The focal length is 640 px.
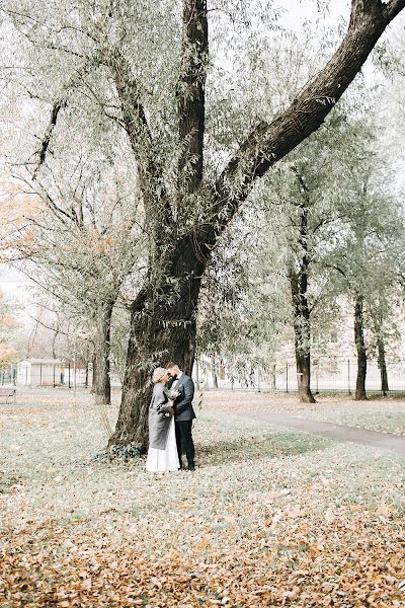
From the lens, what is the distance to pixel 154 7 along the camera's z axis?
1102 cm

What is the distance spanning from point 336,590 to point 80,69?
9.29m

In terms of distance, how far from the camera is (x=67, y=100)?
11711mm

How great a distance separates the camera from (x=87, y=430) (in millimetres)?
16656

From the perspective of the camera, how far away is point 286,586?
520 cm

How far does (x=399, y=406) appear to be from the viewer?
24.5 m

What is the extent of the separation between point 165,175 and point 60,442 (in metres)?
6.64

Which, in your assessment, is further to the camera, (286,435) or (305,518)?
(286,435)

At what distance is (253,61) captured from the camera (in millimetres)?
12070

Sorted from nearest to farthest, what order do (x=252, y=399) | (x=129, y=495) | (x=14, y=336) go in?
(x=129, y=495) < (x=252, y=399) < (x=14, y=336)

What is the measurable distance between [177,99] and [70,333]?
709 inches

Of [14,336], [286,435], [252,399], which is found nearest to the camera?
[286,435]

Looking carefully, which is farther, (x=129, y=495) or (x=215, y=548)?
(x=129, y=495)

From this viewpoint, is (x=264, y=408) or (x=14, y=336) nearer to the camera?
(x=264, y=408)

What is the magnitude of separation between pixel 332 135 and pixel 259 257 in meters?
4.22

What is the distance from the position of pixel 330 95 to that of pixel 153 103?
9.66 ft

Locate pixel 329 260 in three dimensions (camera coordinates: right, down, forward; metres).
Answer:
(5.36, -1.81, 27.16)

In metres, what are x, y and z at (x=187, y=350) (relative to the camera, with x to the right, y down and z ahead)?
(-0.26, 0.82, 11.41)

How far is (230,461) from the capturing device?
11.4 m

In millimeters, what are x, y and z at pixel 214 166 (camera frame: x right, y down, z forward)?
(212, -2495, 11711)

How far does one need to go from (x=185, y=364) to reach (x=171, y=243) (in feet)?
7.05

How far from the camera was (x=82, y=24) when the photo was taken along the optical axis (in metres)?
11.0

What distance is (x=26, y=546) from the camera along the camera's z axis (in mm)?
6445
